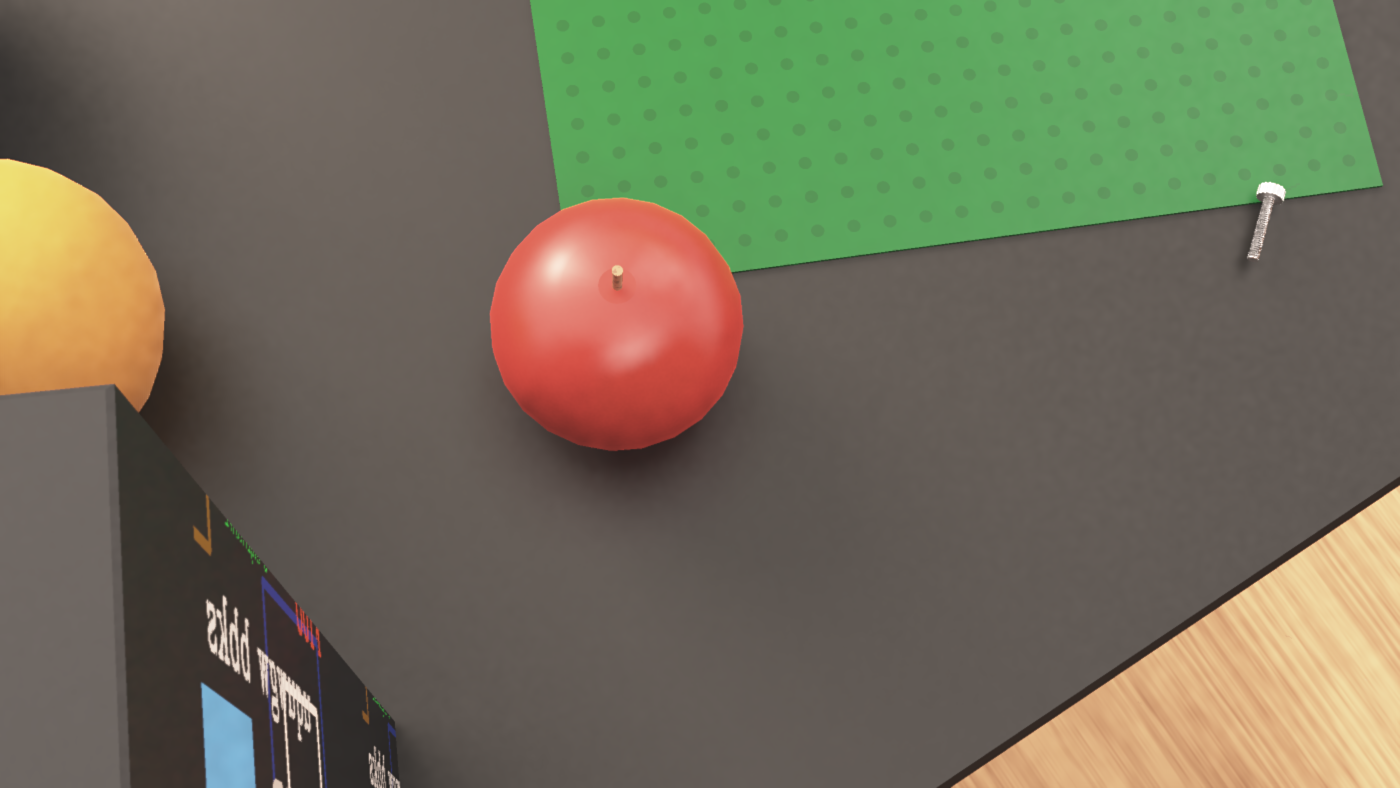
> Find the depth of the surface at (562,257). Measure in meters.
about 0.459 m
> Find the depth of the bolt at (1267,199). Measure in meters.
about 0.524 m
> Find the depth of the surface at (831,275). Measure in meters.
about 0.519 m
